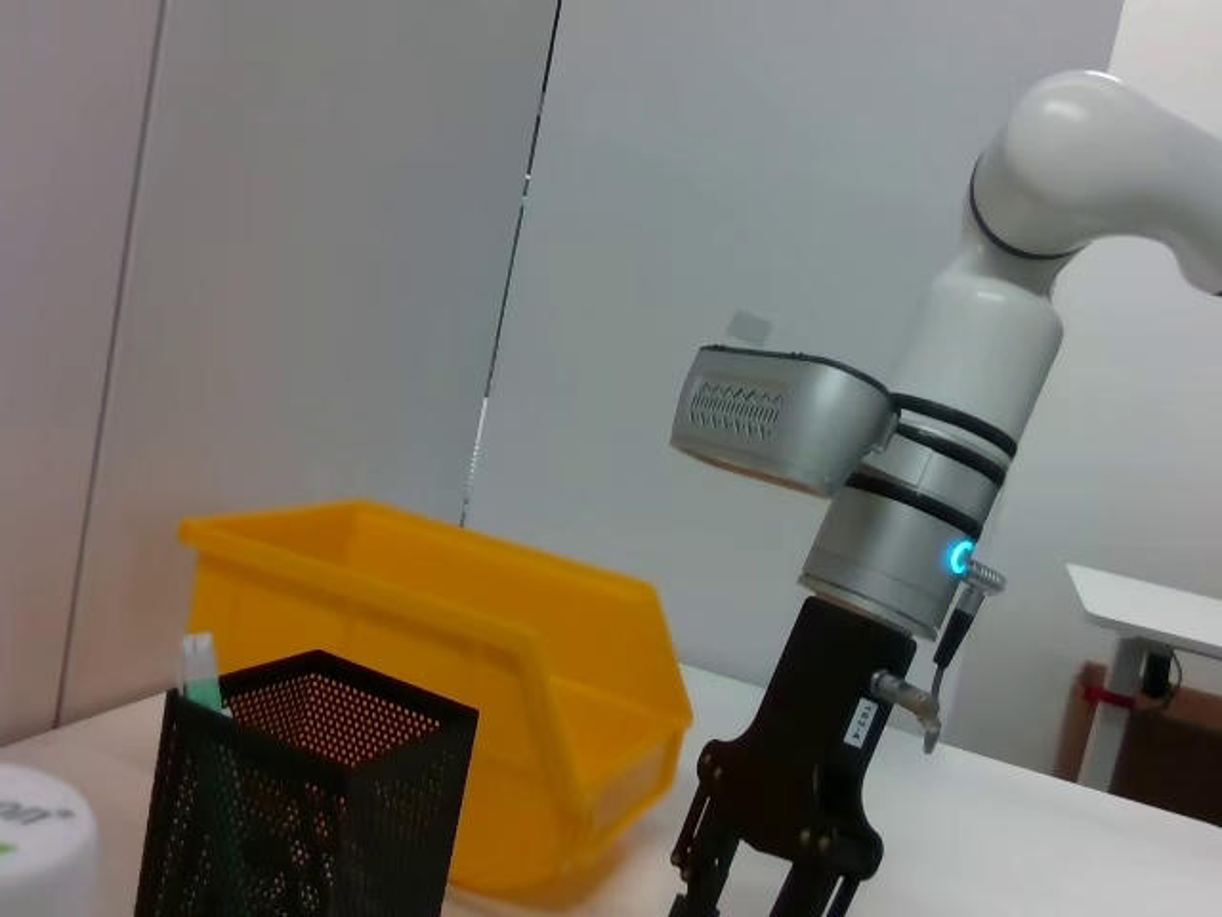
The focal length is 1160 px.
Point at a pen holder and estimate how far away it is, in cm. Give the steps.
Location: (312, 803)
Opposite edges: (154, 773), (457, 816)
Apparent size = √((457 − 154)² + (816 − 773)²) = 306 px
True size ≈ 9.5 cm
Depth = focal length × true size ÷ apparent size = 1160 × 9.5 ÷ 306 = 36.0 cm
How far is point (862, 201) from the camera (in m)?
0.798
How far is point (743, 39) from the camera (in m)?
0.811
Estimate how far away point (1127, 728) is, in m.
2.076
